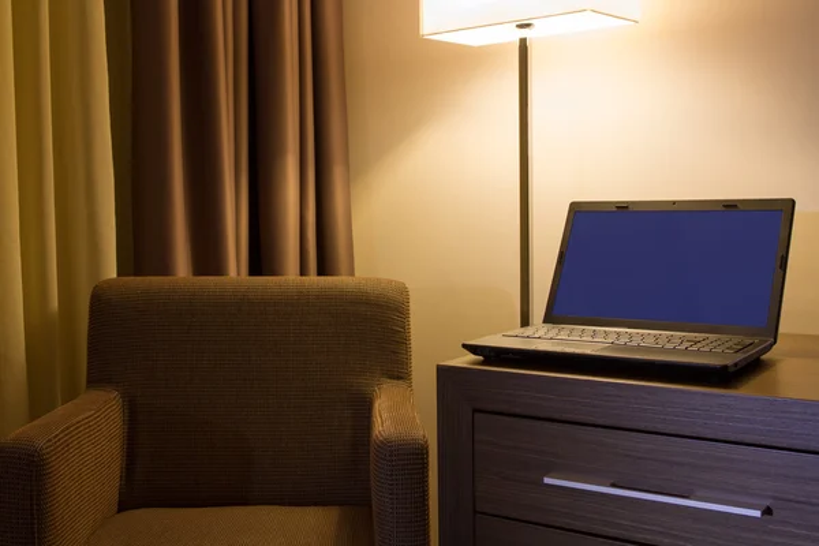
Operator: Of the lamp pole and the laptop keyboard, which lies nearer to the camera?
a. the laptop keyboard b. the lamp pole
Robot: a
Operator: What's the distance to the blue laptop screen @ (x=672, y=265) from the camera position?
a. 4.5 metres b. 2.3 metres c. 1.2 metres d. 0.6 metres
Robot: b
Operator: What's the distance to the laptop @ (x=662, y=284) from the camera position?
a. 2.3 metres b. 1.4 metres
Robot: a
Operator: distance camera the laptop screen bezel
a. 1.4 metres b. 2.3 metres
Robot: b
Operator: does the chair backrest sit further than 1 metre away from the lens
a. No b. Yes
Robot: b
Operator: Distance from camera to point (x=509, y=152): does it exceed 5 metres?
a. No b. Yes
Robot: a
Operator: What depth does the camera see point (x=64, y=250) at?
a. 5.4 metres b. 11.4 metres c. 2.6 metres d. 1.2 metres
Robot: c
